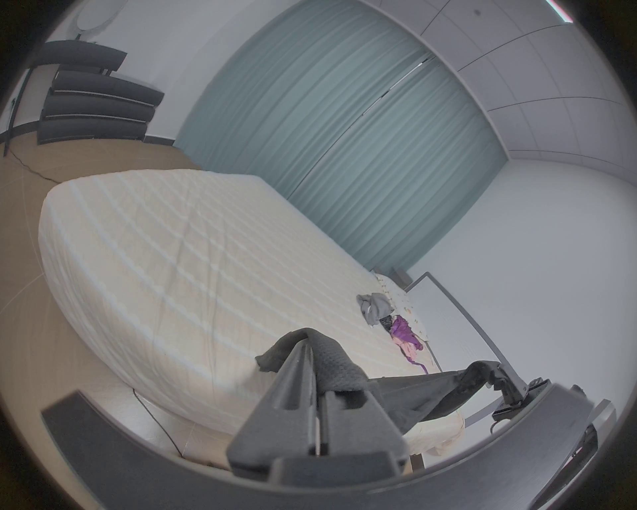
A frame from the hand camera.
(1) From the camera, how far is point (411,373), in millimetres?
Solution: 701 millimetres
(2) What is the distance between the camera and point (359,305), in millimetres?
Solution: 885 millimetres
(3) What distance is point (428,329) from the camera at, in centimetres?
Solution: 129.7 centimetres
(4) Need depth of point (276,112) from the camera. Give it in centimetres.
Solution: 141.9 centimetres
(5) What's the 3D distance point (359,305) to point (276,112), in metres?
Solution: 1.915 metres
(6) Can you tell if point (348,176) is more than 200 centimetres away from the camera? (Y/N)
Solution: N
